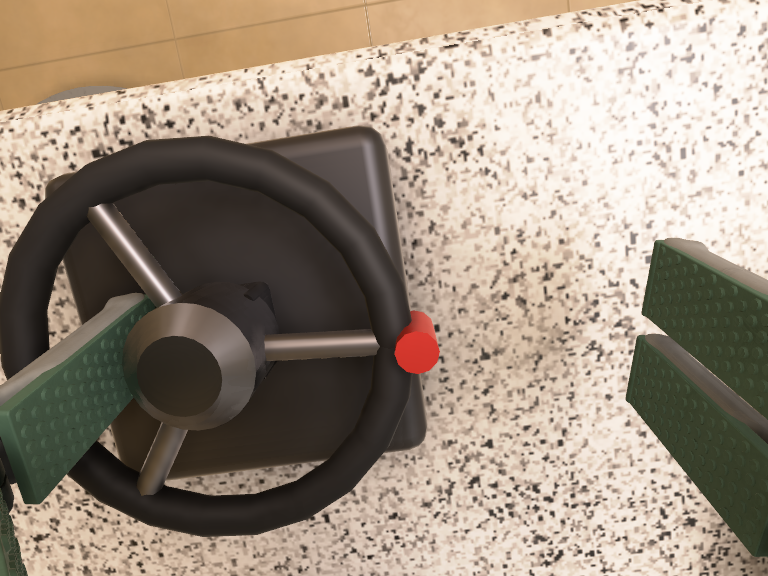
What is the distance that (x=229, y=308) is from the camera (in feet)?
0.454

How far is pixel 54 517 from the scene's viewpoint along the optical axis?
0.243 metres

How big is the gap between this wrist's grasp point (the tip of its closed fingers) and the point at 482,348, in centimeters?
6.0

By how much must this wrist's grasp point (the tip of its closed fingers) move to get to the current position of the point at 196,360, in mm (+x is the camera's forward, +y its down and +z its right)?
(-47, 5, -52)

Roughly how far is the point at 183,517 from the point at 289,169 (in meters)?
0.109

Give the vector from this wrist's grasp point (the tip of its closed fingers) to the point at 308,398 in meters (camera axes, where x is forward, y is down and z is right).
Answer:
(0.009, 0.027, -0.032)

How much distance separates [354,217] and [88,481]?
11.3 cm

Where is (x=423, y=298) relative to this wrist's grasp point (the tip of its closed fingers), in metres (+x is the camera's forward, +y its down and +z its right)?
(0.041, -0.009, 0.012)

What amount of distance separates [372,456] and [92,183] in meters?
0.108

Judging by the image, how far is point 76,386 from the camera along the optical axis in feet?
0.429

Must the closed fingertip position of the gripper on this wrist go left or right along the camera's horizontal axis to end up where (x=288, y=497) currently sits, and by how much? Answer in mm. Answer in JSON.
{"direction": "left", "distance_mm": 34}

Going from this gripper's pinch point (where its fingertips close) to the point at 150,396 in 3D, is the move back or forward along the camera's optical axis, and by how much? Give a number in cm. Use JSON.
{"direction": "back", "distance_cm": 4.4}

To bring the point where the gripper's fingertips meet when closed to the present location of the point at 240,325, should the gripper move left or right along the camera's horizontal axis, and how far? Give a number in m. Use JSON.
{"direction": "left", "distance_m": 0.043}

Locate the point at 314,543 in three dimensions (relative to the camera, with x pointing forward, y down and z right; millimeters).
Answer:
(242, 122, -33)

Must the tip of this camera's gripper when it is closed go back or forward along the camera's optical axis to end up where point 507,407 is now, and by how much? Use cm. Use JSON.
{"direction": "forward", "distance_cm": 5.0}

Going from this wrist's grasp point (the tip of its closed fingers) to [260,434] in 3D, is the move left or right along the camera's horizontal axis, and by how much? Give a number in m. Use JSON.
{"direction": "left", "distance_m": 0.050}

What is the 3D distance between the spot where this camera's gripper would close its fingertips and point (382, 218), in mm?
37

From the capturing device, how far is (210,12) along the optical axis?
1.036 meters

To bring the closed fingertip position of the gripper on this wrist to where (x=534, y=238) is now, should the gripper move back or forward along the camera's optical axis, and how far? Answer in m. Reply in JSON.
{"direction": "forward", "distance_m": 0.034}

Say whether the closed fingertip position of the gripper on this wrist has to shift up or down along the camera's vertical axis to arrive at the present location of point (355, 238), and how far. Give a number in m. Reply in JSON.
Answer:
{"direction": "up", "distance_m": 0.026}
